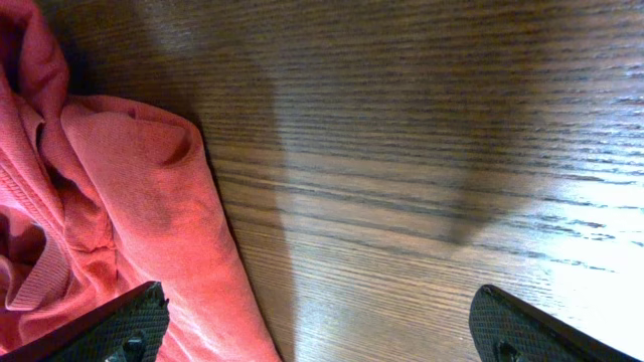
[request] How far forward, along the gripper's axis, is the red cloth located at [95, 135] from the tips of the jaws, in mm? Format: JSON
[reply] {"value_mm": 39}
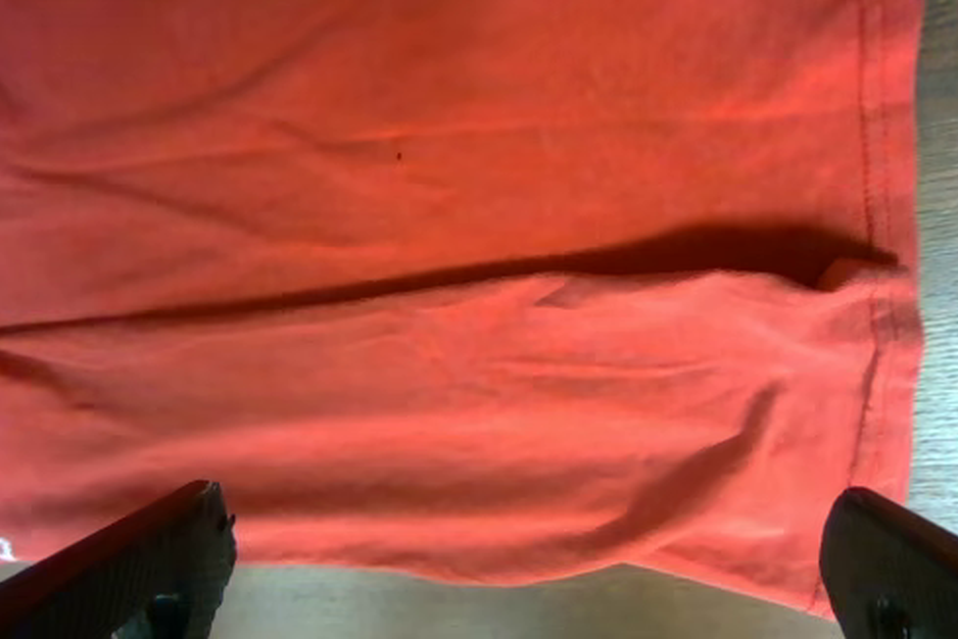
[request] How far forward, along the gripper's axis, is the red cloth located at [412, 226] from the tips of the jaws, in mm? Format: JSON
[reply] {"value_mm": 161}
